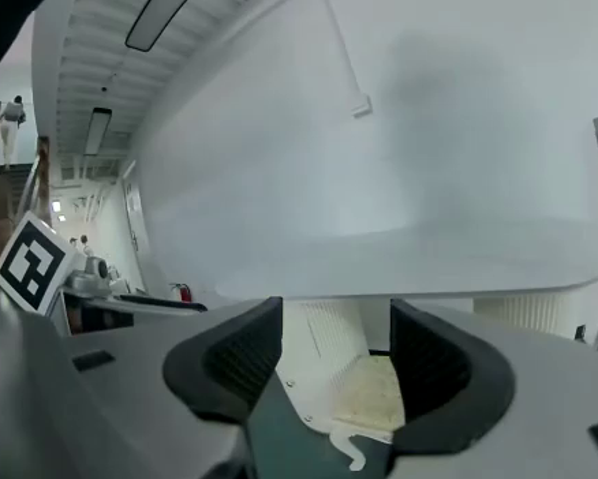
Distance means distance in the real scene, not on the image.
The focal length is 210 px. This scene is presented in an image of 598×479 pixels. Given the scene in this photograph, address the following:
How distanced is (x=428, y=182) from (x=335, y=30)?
3.107ft

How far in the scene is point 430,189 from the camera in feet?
2.416

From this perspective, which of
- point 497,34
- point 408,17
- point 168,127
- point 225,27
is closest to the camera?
point 497,34

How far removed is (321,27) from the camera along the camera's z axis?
30.10 inches

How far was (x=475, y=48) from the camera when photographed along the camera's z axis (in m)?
0.430

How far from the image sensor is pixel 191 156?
1.647 meters

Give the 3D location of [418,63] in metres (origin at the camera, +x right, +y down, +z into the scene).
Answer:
(0.507, -0.752, 0.592)

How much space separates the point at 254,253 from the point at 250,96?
105.0cm

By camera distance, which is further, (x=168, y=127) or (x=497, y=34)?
(x=168, y=127)

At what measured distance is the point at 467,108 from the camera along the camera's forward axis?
1.807 ft

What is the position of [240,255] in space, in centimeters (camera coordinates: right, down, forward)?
(-42.0, 12.4, 152.1)

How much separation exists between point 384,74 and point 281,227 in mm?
985

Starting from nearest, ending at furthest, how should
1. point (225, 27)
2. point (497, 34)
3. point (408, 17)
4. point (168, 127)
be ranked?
point (497, 34) → point (408, 17) → point (225, 27) → point (168, 127)

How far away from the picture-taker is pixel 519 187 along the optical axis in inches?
20.78

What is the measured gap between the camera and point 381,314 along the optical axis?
2.846 ft

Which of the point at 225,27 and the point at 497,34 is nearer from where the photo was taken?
the point at 497,34

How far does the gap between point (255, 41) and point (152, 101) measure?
74.22 inches

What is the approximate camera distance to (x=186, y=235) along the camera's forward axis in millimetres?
1962

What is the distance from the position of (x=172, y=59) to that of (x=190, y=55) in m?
0.188

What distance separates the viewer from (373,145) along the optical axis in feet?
2.688

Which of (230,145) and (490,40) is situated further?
(230,145)

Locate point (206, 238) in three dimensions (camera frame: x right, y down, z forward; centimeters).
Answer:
(-78.6, 0.6, 174.5)

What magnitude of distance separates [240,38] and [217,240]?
157.7 cm
